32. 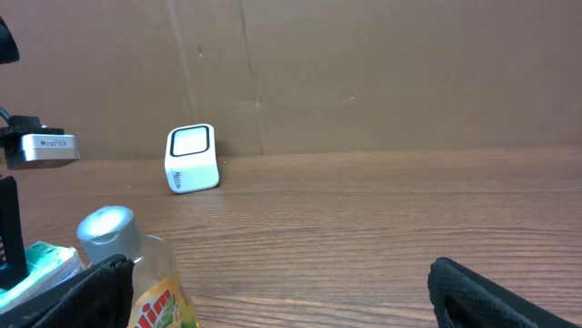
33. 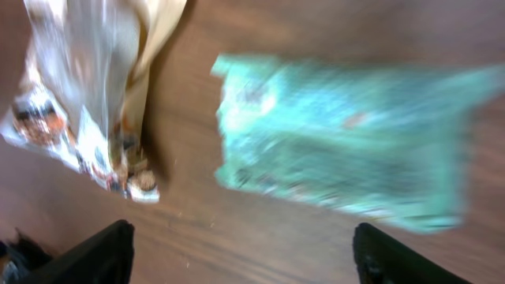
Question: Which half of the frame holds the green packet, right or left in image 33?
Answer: right

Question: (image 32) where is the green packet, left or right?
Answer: left

